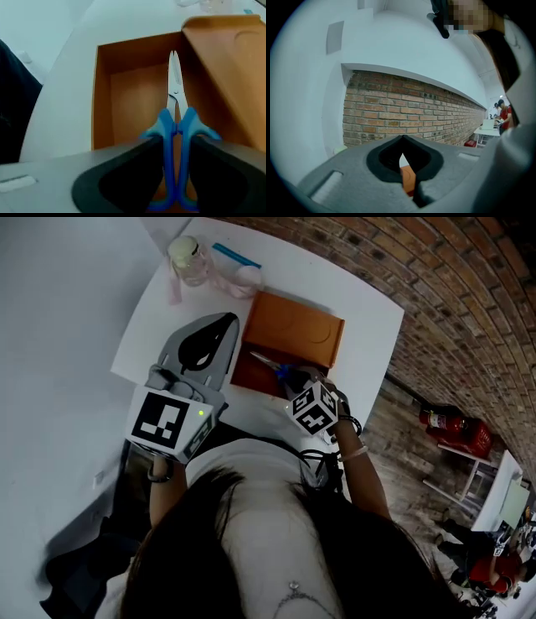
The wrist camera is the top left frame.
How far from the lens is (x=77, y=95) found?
21.7cm

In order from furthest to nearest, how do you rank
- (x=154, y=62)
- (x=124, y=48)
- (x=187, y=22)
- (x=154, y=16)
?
(x=154, y=16), (x=154, y=62), (x=124, y=48), (x=187, y=22)

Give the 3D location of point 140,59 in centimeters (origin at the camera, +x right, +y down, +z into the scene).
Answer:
(0.8, -6.6, 20.2)

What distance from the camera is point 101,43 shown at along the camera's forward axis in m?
0.272

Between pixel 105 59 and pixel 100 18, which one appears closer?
pixel 105 59

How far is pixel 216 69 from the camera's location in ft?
0.406

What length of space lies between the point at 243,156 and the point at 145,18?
343 mm

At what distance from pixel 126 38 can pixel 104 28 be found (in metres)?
0.070

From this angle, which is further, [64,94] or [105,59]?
[64,94]

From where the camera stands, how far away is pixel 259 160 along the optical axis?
0.178 feet

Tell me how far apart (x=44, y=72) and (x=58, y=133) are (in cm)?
84.9

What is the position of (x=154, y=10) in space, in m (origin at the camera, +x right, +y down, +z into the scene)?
(0.043, -0.248, 0.328)

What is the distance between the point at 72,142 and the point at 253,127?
0.187 meters

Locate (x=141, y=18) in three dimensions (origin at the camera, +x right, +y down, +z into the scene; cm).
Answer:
(1.0, -20.7, 31.1)

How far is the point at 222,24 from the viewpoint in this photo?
0.150 m

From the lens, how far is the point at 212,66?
126 mm

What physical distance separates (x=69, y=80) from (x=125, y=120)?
0.377 feet

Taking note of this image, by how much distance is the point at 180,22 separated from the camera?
286 millimetres

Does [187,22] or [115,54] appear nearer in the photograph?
[187,22]

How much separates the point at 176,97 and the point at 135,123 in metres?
0.070

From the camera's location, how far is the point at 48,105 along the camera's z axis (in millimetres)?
214

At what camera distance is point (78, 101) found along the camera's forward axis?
0.691 ft

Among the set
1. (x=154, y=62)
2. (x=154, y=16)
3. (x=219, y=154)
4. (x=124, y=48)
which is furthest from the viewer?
(x=154, y=16)
